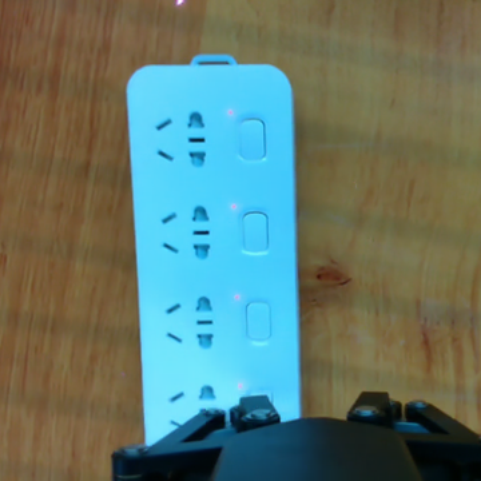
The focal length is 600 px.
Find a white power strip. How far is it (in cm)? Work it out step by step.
Location: (210, 106)
Edges: (137, 251), (296, 243)
Apparent size = sqrt((296 - 137)^2 + (251 - 243)^2) = 159 px
Physical size: about 7.4 cm
Depth = focal length * physical size / apparent size = 600 * 7.4 / 159 = 27.9 cm
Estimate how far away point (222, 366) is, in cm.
28.8
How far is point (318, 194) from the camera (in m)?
0.309
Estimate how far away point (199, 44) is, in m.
0.299
